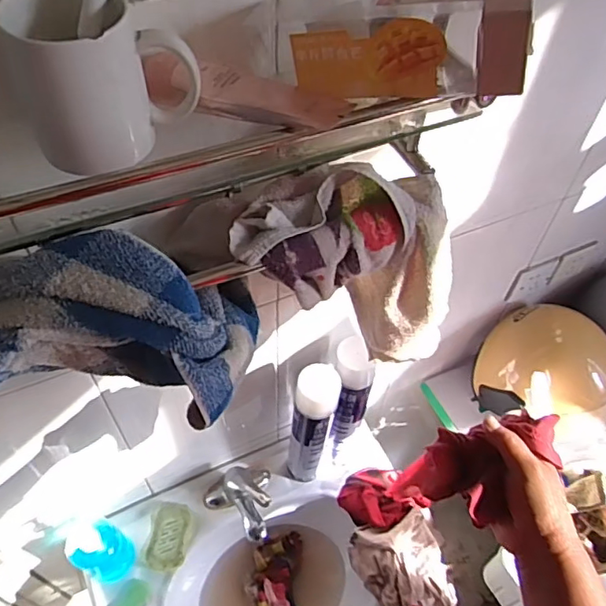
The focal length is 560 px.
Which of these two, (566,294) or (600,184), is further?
(566,294)

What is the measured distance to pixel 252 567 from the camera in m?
1.011

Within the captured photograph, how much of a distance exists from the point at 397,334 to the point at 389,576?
0.525m

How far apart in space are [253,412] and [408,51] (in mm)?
798

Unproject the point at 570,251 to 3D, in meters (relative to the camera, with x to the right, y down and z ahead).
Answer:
(0.491, -0.095, 1.028)

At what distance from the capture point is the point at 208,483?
1.014 meters

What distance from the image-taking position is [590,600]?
1.403 feet

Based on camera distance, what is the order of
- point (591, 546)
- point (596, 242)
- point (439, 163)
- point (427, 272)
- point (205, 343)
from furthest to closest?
point (596, 242), point (591, 546), point (439, 163), point (427, 272), point (205, 343)

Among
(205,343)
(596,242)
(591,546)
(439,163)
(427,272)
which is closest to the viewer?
(205,343)

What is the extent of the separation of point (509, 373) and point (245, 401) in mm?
501

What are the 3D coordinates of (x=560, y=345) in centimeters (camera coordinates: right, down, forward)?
(46.7, 7.6, 101.4)

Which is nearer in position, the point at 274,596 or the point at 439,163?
the point at 439,163

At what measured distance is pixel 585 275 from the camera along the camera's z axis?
3.677 ft

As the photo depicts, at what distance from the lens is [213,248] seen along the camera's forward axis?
0.521 metres

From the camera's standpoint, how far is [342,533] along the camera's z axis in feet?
3.339

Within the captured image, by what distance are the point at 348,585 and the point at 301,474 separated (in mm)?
221

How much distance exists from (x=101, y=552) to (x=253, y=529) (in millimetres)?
239

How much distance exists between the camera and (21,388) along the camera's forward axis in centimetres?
117.9

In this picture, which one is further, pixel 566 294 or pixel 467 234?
pixel 566 294

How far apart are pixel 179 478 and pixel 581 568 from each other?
2.353ft

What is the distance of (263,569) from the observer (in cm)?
101.1

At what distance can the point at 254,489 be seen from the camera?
3.093ft

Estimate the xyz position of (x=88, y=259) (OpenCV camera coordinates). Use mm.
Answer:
(-161, -33, 419)
